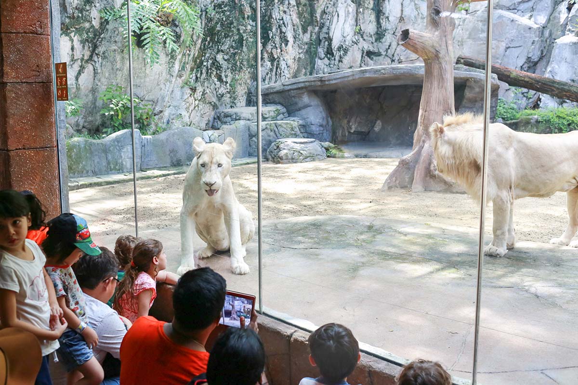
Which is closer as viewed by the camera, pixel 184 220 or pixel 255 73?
pixel 255 73

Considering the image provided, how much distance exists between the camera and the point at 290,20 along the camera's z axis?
2.74 meters

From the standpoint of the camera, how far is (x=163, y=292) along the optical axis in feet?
9.18

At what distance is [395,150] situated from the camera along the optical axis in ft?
7.72

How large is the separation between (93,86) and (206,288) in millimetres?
2926

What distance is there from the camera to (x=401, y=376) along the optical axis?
1.27m

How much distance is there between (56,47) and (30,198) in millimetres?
2099

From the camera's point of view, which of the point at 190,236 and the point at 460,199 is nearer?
the point at 460,199

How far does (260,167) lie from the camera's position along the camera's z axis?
8.75 feet

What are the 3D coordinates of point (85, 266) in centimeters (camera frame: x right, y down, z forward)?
(-84, 31, 212)

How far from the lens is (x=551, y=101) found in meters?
1.79

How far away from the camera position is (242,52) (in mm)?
2746

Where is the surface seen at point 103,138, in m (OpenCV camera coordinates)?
(-1.41, -0.41, 3.90)

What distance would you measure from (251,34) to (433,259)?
1463 mm

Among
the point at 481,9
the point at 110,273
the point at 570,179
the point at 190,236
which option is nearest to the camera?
the point at 481,9

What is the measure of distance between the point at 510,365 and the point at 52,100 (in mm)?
3166

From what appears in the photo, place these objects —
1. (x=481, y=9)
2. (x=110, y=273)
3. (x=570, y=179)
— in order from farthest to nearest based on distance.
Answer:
(x=570, y=179) → (x=110, y=273) → (x=481, y=9)

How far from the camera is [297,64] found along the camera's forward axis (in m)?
2.69

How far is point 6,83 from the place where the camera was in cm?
327

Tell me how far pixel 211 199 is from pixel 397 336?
4.74 ft

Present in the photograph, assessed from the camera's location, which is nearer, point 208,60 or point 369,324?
point 369,324

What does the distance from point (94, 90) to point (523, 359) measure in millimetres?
3276

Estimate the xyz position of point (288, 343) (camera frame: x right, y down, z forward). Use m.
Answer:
(0.00, 0.65, 2.19)
